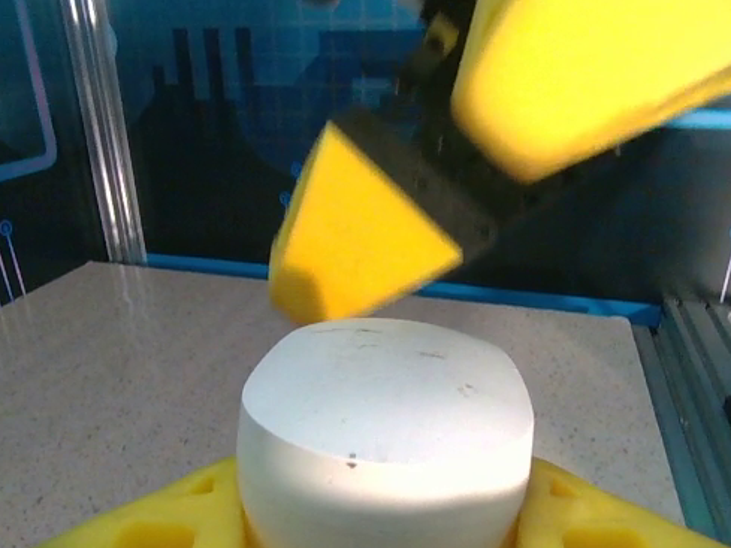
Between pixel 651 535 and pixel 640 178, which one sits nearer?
pixel 651 535

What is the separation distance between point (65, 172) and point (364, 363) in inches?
31.48

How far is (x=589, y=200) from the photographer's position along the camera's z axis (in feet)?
2.161

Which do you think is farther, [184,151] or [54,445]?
[184,151]

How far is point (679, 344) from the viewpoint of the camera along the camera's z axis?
0.582m

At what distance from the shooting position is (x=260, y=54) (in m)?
0.713

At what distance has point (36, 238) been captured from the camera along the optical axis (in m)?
0.728

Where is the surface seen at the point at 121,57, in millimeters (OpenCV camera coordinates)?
(-319, -283, 765)

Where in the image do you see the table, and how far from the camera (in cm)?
(60, 362), 56.2 cm

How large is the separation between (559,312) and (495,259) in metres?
0.110

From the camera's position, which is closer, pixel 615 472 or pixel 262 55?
pixel 615 472

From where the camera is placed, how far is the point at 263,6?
0.691 metres

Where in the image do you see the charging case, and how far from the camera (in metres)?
(386, 436), 0.063 metres

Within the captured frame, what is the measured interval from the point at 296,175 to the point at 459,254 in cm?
62.5

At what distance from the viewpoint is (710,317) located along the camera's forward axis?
0.623 m

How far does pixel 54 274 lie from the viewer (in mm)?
758

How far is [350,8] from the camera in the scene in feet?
2.178

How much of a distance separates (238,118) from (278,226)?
0.148 metres

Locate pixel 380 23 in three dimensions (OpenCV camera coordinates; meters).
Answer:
(0.017, -0.283, 0.660)
